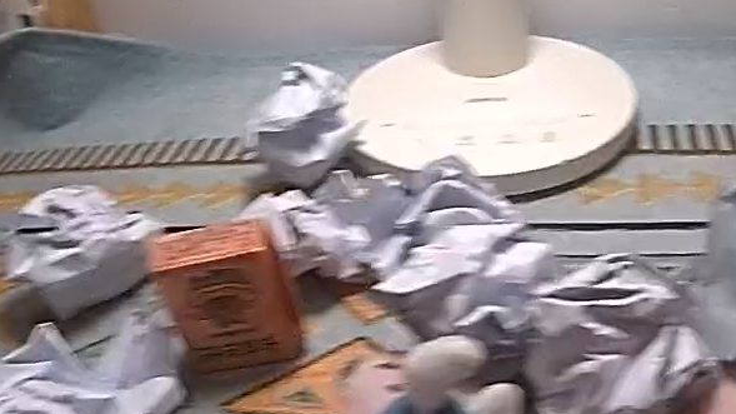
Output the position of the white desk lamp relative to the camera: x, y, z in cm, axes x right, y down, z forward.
[9.4, -6.1, 37.1]

